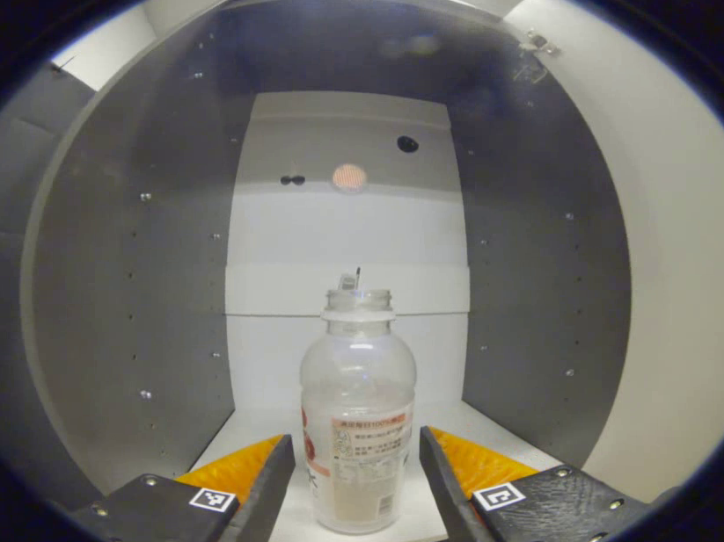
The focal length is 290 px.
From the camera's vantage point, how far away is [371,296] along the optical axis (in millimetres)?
134

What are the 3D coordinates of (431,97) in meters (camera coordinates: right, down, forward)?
(0.143, -0.396, 0.453)

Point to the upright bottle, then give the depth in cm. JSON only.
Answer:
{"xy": [357, 406], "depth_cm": 11.9}

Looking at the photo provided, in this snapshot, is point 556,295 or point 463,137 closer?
point 556,295

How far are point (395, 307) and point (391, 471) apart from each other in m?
0.298

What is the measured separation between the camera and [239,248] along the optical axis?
38.0cm

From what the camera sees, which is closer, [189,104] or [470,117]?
[189,104]

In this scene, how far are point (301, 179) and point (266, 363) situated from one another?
32.0cm

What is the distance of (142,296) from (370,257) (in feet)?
1.013

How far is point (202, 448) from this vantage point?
213 mm

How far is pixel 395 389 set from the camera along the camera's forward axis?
126mm

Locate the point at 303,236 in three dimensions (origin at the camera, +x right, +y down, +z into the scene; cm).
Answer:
(-8.4, -5.7, 40.1)

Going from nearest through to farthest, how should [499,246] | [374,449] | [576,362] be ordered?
[374,449]
[576,362]
[499,246]

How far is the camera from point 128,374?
5.23 inches

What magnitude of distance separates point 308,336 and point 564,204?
1.225 feet

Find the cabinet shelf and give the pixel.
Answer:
[419,511]

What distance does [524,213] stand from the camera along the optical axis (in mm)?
283

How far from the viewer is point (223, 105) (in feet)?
0.927

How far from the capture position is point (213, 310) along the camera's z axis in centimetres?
31.4
